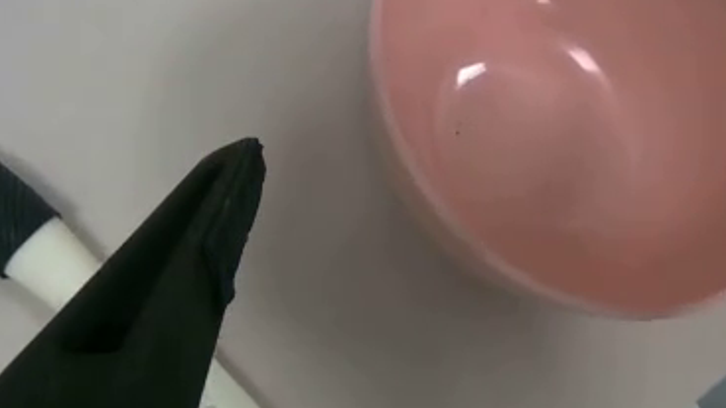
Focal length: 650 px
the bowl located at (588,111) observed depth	24 centimeters
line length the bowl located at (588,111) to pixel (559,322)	8 centimeters
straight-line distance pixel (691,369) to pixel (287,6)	19 centimeters
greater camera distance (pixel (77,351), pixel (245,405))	pixel (245,405)
